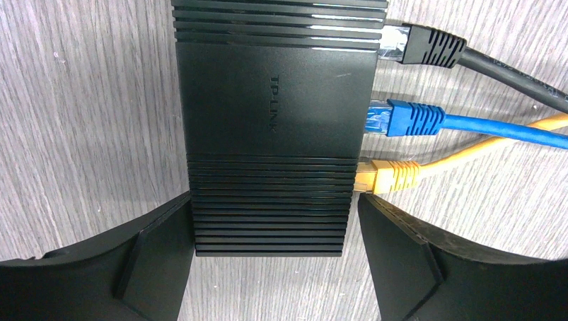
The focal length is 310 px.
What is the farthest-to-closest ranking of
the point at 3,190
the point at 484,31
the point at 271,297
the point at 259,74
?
the point at 271,297, the point at 3,190, the point at 484,31, the point at 259,74

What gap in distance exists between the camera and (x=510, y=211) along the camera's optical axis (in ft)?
0.551

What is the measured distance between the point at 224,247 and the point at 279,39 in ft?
0.282

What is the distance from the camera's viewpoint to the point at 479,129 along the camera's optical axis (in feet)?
0.405

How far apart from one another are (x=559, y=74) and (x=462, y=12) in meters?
0.057

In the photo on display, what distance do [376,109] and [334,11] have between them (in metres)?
0.041

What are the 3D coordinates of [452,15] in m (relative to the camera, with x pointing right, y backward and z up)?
(0.066, -0.119, 0.057)

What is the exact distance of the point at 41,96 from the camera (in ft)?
0.407

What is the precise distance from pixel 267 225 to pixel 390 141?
0.227 ft

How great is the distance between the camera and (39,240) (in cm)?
15.8

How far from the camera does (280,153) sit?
4.41 inches

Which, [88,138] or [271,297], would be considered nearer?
[88,138]

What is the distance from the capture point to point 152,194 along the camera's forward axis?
0.490 ft

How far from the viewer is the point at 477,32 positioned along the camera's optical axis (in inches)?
4.81

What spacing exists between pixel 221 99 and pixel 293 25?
3.3 centimetres

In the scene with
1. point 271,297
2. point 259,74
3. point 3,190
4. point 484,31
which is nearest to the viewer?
point 259,74

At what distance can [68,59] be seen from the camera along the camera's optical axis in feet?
0.387

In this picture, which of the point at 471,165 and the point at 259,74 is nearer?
the point at 259,74

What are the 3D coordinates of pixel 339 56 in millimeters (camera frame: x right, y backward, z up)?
(18, -98, 33)

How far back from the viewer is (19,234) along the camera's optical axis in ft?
0.511

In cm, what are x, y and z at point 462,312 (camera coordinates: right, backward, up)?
(3.8, -6.4, -3.2)

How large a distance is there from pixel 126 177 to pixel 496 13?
174 millimetres

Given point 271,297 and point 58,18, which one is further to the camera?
point 271,297
